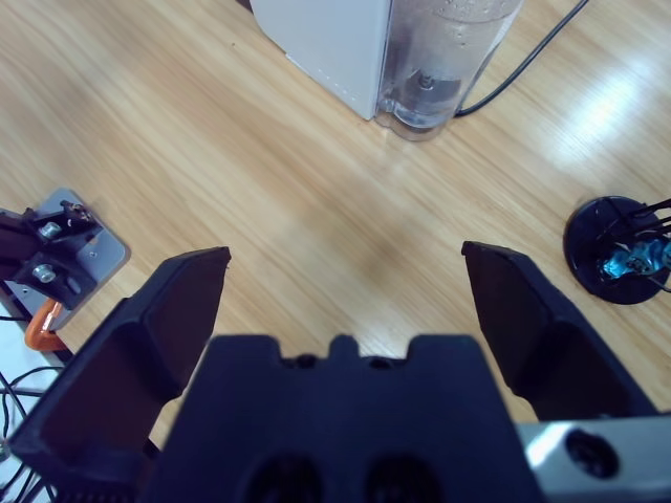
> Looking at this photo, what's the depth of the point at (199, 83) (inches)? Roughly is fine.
Roughly 14 in from the viewpoint.
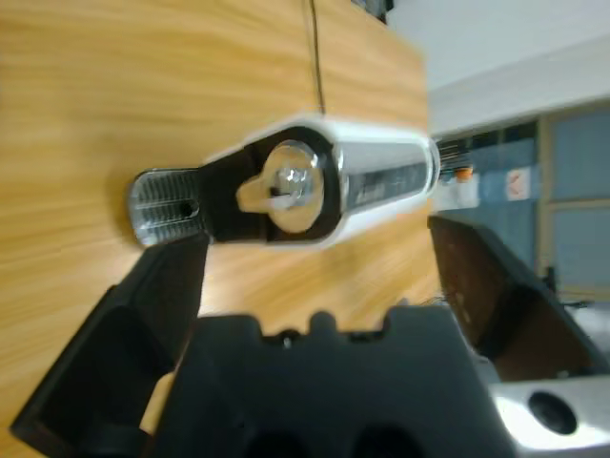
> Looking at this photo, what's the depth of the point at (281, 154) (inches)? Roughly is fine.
Roughly 8 in from the viewpoint.
